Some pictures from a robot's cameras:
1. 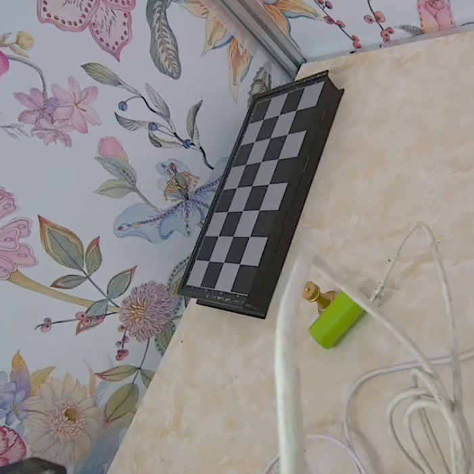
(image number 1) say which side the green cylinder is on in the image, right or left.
Right.
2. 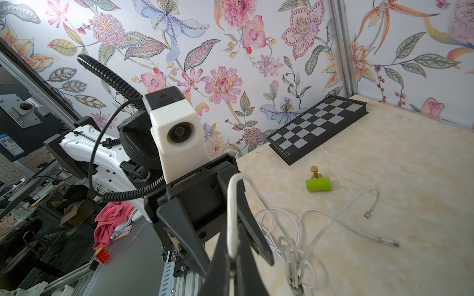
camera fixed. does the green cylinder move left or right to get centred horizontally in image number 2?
Left.
